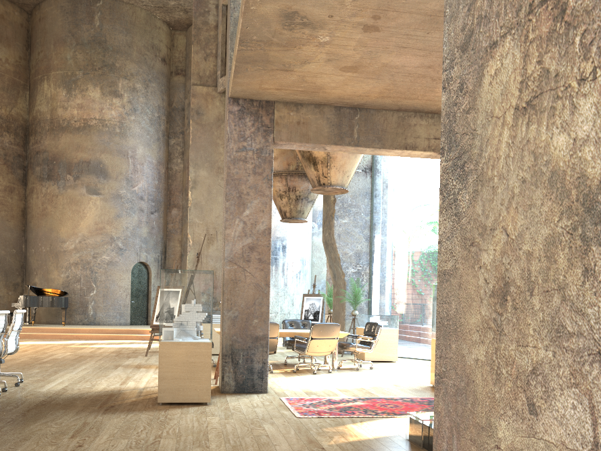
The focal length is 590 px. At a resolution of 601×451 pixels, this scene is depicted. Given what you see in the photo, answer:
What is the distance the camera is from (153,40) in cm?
2254

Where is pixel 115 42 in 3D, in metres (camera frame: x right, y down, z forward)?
(-6.39, -6.22, 21.52)

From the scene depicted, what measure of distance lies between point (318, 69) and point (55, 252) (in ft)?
52.7

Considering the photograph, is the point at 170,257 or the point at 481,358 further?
the point at 170,257

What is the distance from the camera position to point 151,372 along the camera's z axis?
965 cm

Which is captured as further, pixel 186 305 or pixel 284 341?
pixel 186 305

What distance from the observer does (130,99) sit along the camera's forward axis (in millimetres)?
21574

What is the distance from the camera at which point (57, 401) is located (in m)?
6.55

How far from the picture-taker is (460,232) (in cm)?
118

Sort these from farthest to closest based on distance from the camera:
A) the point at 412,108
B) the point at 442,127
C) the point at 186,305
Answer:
the point at 186,305, the point at 412,108, the point at 442,127

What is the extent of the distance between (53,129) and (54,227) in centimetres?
337

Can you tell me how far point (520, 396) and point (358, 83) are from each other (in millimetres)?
6830

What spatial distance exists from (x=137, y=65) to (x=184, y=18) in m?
2.65

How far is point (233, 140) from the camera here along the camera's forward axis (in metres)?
7.96

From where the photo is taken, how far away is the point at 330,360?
494 inches

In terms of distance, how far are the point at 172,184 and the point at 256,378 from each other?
53.9ft

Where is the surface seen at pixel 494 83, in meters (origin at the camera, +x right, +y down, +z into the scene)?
(0.34, -0.25, 1.09)

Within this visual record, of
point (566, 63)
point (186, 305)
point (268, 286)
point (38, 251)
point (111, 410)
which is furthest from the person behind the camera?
point (186, 305)

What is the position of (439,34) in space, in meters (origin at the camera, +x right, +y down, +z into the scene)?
(1.36, -1.84, 6.14)

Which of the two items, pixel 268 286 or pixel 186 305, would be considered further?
pixel 186 305

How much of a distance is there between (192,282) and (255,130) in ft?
171

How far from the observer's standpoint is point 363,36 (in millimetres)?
6228

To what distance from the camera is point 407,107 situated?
27.1 feet
